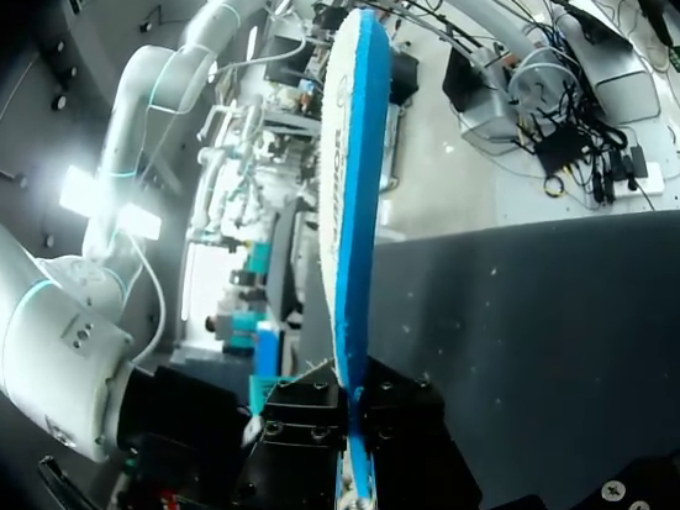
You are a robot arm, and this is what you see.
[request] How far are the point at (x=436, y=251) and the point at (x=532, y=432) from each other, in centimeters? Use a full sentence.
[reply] A straight line from the point at (x=436, y=251) to the point at (x=532, y=432) would be 21.3 cm long.
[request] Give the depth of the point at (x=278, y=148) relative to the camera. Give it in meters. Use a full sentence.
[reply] Measured from the camera, the point at (x=278, y=148) is 3.416 m away.
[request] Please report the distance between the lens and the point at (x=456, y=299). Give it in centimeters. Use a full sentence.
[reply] Seen from the camera, the point at (x=456, y=299) lies at a depth of 23.6 cm.
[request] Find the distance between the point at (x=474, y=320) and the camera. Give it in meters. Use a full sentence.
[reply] From the lens, the point at (x=474, y=320) is about 0.209 m away.
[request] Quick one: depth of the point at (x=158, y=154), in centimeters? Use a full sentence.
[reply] The range from the camera to the point at (x=158, y=154) is 299.4 cm.
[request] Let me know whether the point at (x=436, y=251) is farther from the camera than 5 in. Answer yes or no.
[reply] Yes.
